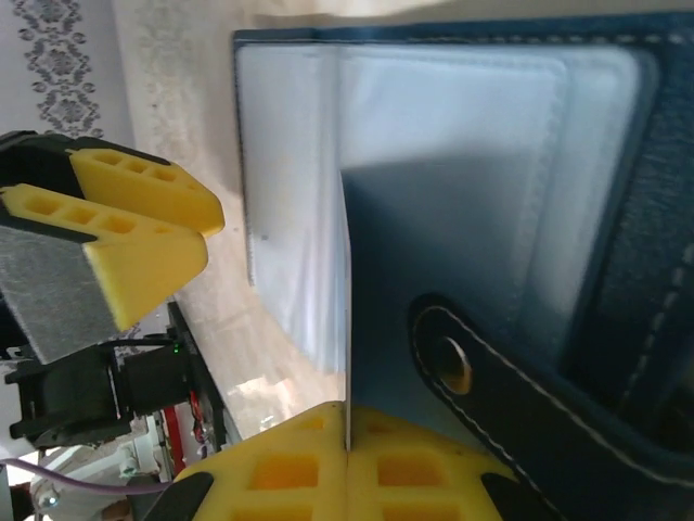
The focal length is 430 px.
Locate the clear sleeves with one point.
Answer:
[455,121]

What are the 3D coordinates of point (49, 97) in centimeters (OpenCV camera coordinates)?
(-39.1, -22.0, 55.4)

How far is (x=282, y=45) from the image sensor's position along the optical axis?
0.386ft

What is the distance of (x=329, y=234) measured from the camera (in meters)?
0.12

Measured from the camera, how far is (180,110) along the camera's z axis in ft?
0.97

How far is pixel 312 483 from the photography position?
6.7 centimetres

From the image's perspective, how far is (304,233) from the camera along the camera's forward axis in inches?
5.10

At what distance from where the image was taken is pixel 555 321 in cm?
5.9

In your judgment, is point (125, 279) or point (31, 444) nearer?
point (125, 279)

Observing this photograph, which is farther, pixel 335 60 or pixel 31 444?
pixel 31 444

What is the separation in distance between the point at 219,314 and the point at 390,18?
0.833ft

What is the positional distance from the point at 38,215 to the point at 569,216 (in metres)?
0.15

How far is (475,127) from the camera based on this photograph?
67 millimetres

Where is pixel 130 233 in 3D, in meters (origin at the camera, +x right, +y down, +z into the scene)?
(-0.072, -0.010, 0.141)

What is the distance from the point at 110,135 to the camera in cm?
60.0

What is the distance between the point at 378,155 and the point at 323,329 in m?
0.06

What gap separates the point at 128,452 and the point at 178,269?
138.4cm

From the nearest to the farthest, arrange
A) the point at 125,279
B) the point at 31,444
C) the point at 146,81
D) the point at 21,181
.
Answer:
the point at 125,279
the point at 21,181
the point at 31,444
the point at 146,81
